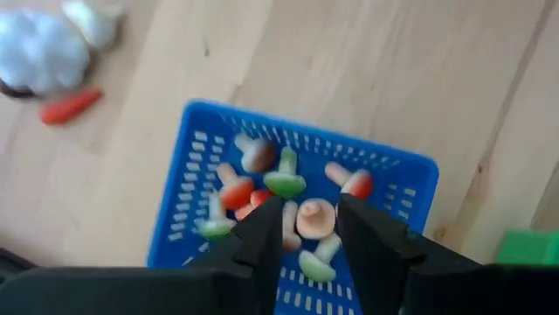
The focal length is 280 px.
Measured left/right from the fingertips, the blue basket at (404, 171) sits 6.7 cm right.
